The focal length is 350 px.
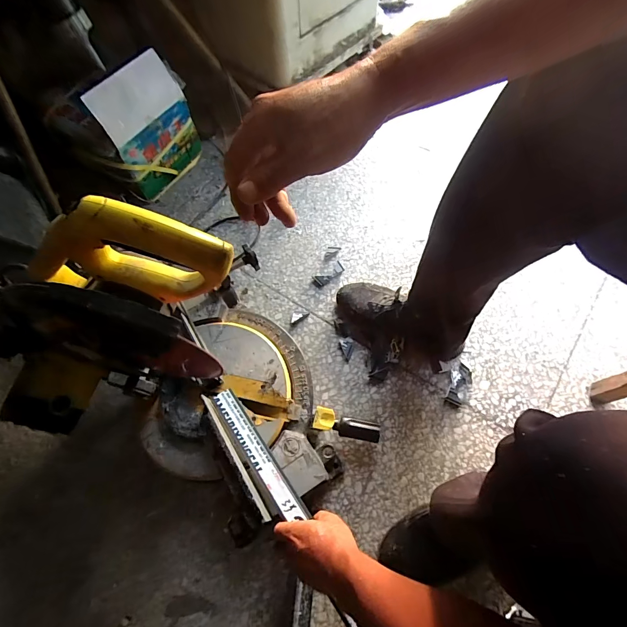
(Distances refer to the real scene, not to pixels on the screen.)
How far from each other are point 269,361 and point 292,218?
37.0cm

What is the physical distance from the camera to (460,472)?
2.009 feet

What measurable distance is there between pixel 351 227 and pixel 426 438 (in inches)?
19.28

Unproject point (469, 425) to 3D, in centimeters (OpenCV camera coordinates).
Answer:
(28.8, 20.7, 64.7)

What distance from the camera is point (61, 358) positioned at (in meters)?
0.501

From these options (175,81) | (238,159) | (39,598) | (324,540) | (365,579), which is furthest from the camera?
(175,81)

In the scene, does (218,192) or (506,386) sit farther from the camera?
(218,192)

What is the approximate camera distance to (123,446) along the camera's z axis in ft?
2.156

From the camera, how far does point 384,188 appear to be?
876mm

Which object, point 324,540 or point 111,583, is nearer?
point 324,540

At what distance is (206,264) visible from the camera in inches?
13.12

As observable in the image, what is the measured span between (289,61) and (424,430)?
0.931 m

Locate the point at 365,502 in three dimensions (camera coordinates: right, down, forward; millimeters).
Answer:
(90, 327, 603)

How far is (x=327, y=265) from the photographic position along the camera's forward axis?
2.622 ft

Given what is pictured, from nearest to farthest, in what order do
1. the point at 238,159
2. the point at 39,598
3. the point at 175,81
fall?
the point at 238,159
the point at 39,598
the point at 175,81

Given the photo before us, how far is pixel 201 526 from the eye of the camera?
59.2cm

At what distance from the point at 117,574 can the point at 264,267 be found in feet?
2.016

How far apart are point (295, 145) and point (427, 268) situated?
0.345 meters

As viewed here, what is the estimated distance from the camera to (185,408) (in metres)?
0.603

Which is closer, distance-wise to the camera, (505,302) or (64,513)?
(64,513)

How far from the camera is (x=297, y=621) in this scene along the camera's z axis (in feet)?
1.713

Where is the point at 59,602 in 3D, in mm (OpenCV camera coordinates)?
(-401, 456, 553)

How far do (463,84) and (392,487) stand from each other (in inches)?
23.17
